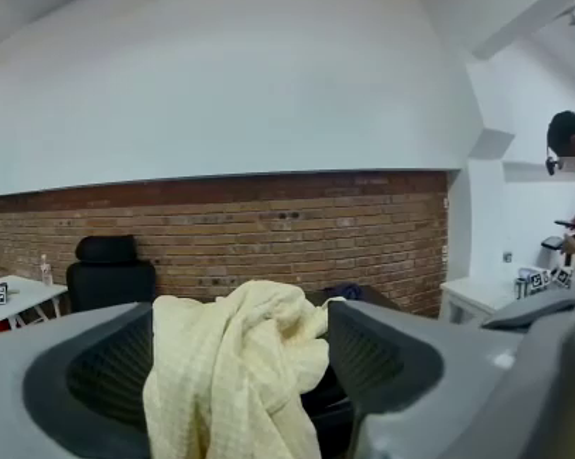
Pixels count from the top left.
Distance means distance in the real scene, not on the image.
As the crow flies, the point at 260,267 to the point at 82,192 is 1.23m.
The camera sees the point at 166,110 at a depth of 0.90m.
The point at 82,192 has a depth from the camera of 0.96m.
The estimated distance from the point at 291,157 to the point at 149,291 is 1.07m.
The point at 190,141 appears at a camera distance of 0.95m.
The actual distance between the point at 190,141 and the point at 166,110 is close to 0.24m.
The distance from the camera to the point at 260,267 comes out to 1.19m.
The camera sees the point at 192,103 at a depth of 0.93m.
